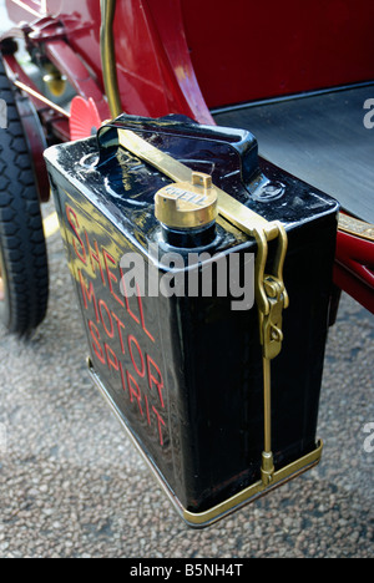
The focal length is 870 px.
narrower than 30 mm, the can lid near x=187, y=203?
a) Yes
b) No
b) No
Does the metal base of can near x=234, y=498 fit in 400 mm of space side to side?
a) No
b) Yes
b) Yes
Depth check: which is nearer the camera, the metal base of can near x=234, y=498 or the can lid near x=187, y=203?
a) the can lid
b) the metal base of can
a) the can lid
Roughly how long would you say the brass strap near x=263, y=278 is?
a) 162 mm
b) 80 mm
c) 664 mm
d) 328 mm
d) 328 mm
